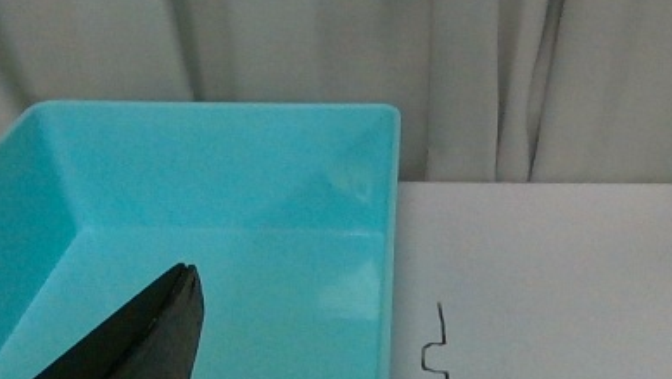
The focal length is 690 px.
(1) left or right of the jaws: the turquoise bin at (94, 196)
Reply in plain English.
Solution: For alignment with the turquoise bin at (94, 196), the direction of travel is left.
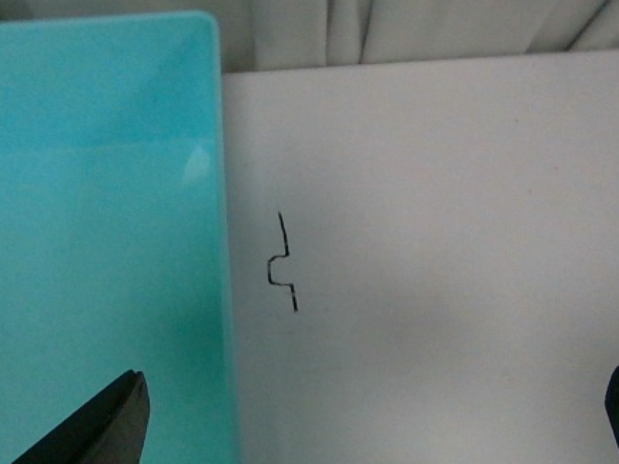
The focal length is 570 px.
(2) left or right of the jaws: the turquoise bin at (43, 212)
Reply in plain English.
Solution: For alignment with the turquoise bin at (43, 212), the direction of travel is left.
